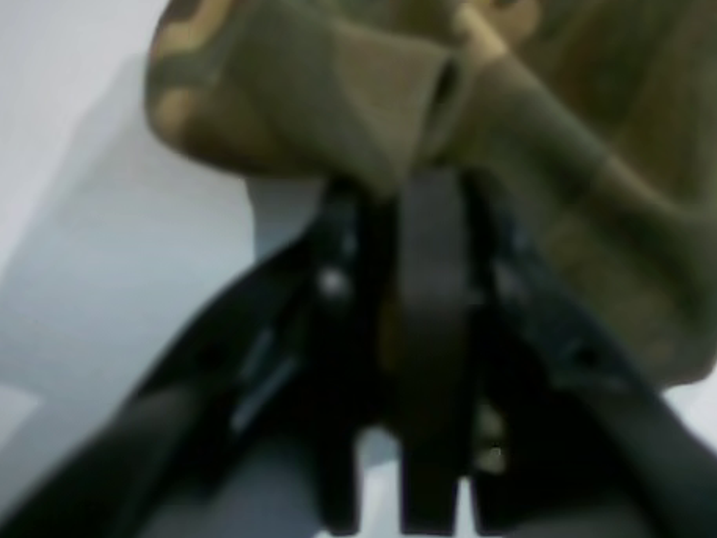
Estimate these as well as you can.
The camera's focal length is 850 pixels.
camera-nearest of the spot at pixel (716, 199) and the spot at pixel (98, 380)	spot at pixel (716, 199)
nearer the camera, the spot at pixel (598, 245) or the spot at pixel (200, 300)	spot at pixel (598, 245)
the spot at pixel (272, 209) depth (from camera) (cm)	21.7
